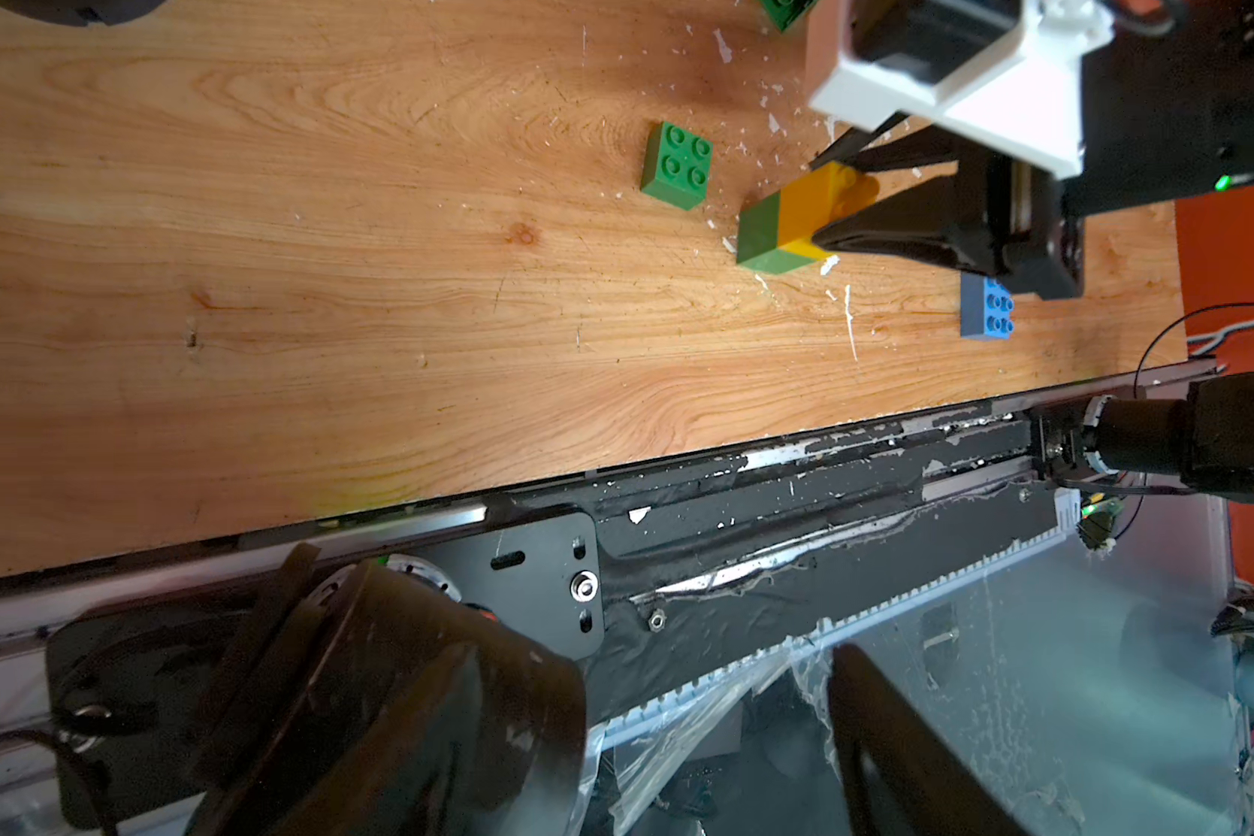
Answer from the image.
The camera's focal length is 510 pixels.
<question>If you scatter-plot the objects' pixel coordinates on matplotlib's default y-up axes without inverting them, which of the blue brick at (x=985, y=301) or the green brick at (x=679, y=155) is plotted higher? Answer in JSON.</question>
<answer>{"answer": "the blue brick"}</answer>
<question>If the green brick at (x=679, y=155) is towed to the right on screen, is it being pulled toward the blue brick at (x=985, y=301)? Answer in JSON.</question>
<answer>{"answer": "yes"}</answer>
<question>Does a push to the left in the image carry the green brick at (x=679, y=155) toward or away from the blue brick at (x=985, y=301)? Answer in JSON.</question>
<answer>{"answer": "away from"}</answer>
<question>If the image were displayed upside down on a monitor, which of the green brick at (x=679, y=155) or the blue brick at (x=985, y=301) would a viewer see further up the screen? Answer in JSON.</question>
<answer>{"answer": "the blue brick"}</answer>
